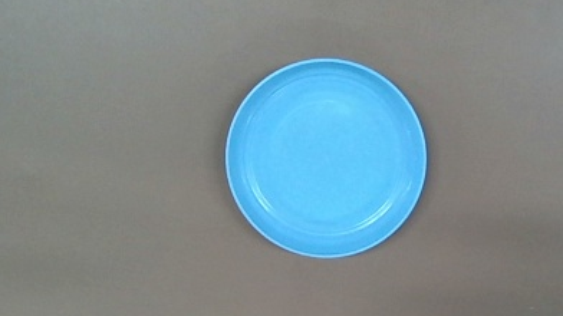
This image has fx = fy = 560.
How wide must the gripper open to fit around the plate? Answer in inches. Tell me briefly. Approximately 7.9 in.
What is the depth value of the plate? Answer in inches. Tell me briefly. Depth: 22.4 in.
